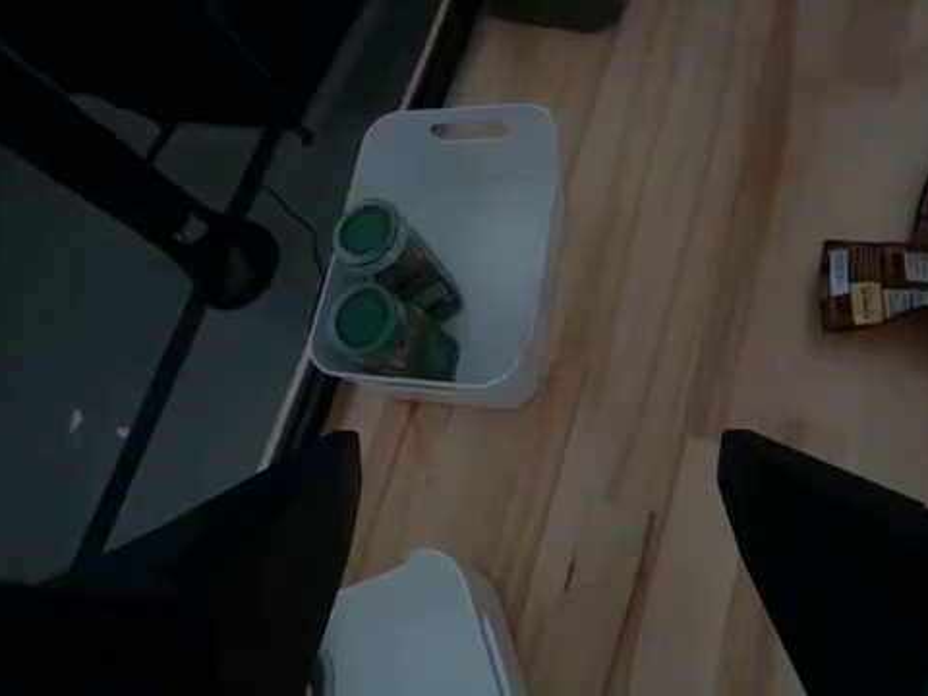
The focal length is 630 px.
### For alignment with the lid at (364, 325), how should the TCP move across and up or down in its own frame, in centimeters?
It's 8.2 cm left and 5.0 cm down.

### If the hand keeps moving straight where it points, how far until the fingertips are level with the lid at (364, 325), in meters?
Looks like 0.239 m.

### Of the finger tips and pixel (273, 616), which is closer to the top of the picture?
The finger tips are nearer the top of the picture than pixel (273, 616).

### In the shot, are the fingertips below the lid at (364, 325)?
Yes.

